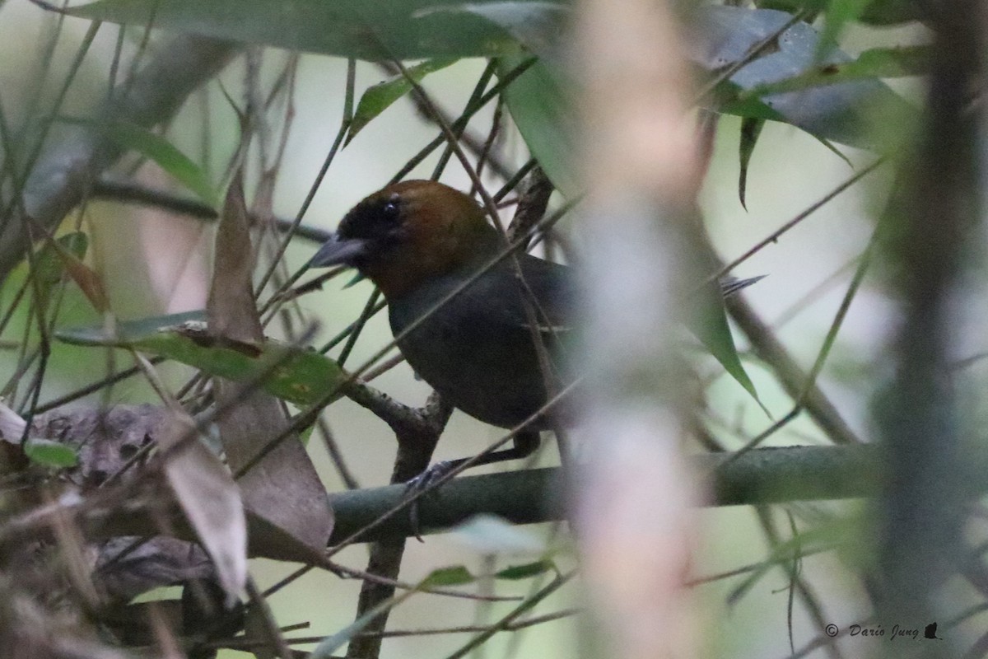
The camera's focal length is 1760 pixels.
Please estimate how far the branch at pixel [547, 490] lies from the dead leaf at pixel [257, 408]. Measured in 3D, the distance from the branch at pixel [547, 490] to the dead leaf at pixel [257, 408] is 9.3 centimetres.
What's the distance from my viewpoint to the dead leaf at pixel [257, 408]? The dead leaf at pixel [257, 408] appears at a camera distance of 48.6 centimetres.
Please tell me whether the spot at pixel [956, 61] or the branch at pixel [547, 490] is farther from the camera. Of the spot at pixel [956, 61] and the branch at pixel [547, 490], the one farther from the camera is the branch at pixel [547, 490].
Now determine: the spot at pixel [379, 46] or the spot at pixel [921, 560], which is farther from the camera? From the camera's viewpoint, the farther of the spot at pixel [379, 46] and the spot at pixel [921, 560] is the spot at pixel [379, 46].
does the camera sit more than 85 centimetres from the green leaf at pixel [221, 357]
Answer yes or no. No.
